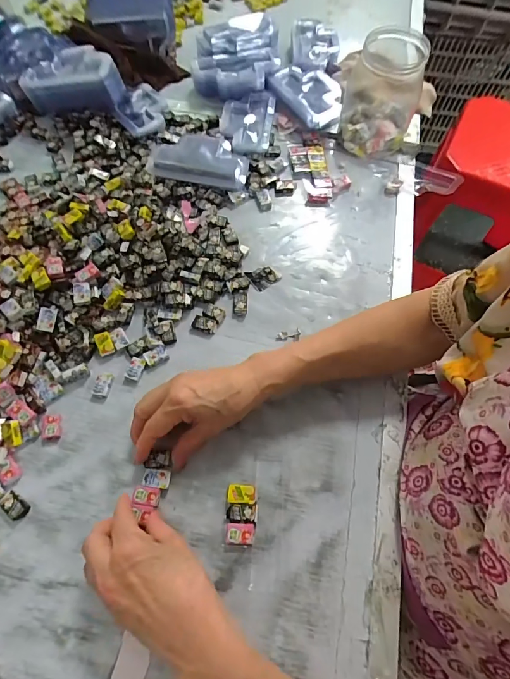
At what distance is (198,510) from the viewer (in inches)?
14.52

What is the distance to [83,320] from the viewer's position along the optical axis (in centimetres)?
44.0

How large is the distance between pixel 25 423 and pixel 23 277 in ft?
0.56

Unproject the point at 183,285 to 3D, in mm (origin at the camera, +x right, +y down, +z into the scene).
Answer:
(-89, -67, 466)

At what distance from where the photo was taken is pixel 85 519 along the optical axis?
0.36m

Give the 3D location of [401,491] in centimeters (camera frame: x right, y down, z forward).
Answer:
(14.2, 14.8, 36.3)

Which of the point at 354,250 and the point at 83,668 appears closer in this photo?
the point at 83,668

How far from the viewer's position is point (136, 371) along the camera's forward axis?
16.69 inches

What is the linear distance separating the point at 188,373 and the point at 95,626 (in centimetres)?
23.5

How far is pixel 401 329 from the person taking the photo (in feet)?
1.23

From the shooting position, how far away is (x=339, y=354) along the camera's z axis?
1.221 ft

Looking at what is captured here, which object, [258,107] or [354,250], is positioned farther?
[258,107]

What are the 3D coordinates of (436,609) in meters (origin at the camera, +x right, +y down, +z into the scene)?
(0.153, 0.228, 0.315)

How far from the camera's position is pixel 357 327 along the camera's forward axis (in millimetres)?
382

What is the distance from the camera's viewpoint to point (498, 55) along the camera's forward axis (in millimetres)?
1180

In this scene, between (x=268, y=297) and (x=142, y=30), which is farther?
(x=142, y=30)

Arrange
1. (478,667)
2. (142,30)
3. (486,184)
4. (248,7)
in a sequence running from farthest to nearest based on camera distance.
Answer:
(486,184)
(248,7)
(142,30)
(478,667)

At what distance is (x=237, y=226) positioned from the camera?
50.7 cm

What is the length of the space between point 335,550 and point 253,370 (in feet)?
0.61

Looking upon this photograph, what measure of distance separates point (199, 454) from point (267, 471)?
2.86 inches

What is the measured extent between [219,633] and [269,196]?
0.49m

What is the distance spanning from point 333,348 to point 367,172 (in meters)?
0.33

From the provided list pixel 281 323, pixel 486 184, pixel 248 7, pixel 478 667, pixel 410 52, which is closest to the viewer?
pixel 478 667
